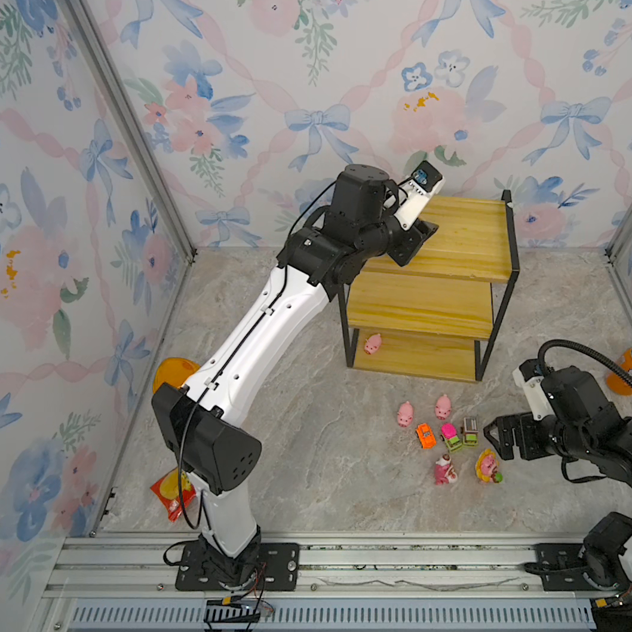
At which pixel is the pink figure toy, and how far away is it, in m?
(445, 474), 0.817 m
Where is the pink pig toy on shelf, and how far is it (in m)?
(371, 346), 0.997 m
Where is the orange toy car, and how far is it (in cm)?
(426, 439), 87.7 cm
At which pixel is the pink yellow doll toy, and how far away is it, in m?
(487, 466), 0.817 m
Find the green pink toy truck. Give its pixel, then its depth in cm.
(448, 431), 87.8 cm
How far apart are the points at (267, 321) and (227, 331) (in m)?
0.628
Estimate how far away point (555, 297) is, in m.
1.128
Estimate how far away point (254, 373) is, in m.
0.474
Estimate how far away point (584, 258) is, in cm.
120.9
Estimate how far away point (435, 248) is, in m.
0.746
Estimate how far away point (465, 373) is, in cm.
97.9
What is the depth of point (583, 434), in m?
0.595
